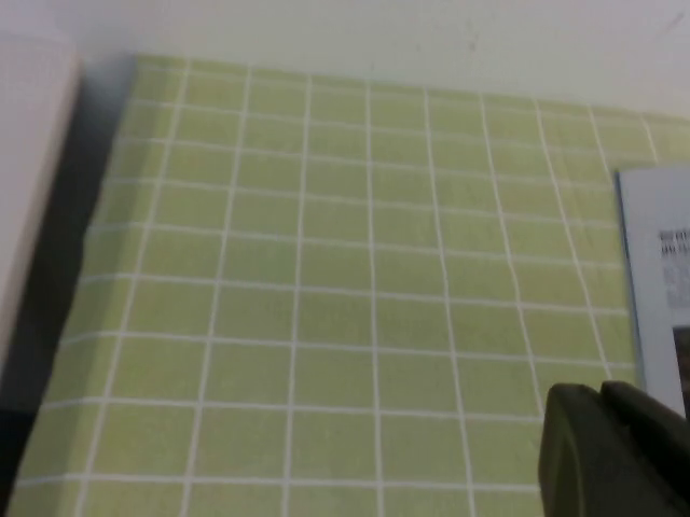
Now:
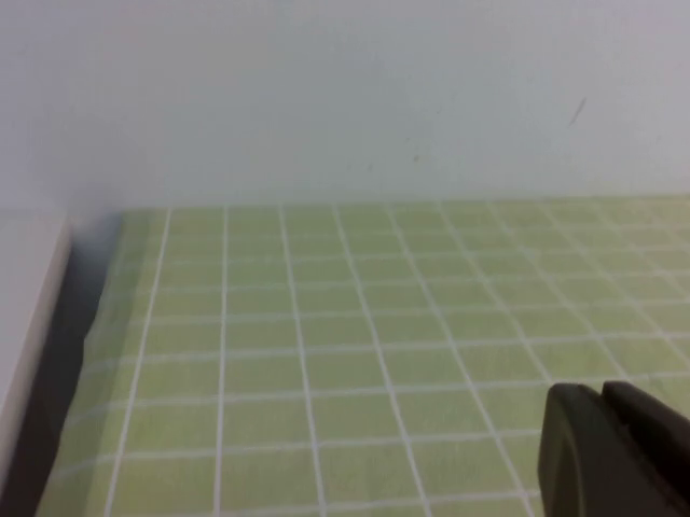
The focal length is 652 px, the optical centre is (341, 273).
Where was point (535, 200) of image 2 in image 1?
[588, 107]
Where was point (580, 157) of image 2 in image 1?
[653, 68]
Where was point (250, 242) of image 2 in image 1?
[267, 126]
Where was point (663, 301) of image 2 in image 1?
[679, 275]
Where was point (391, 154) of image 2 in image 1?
[441, 35]
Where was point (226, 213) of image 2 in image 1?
[247, 76]
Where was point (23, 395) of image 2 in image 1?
[21, 291]
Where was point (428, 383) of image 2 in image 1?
[413, 349]
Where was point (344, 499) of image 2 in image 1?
[307, 474]
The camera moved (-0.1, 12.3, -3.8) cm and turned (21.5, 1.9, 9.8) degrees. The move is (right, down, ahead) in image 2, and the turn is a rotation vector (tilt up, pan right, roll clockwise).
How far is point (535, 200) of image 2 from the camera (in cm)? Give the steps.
In image 1: (588, 107)
Lens distortion: small
With the camera's turn undone = (588, 107) rotated by (-21.5, -1.9, -9.8) degrees = (546, 319)
Parallax in y = 319 − 200 = 119 px
Pixels from centre = 319 − 273 = 46 px
Depth = (focal length × move down − pixels from centre × move ahead) ÷ parallax = (652 × 12.3 − 46 × (-3.8)) ÷ 119 = (8019.6 − (-174.8)) ÷ 119 = 8194.4 ÷ 119 = 68.9 cm
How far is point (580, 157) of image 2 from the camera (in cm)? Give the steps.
In image 1: (653, 68)
Lens distortion: small
With the camera's turn undone = (653, 68) rotated by (-21.5, -1.9, -9.8) degrees = (594, 275)
Parallax in y = 275 − 157 = 118 px
Pixels from centre = 275 − 273 = 2 px
Depth = (focal length × move down − pixels from centre × move ahead) ÷ parallax = (652 × 12.3 − 2 × (-3.8)) ÷ 118 = (8019.6 − (-7.6)) ÷ 118 = 8027.2 ÷ 118 = 68.0 cm
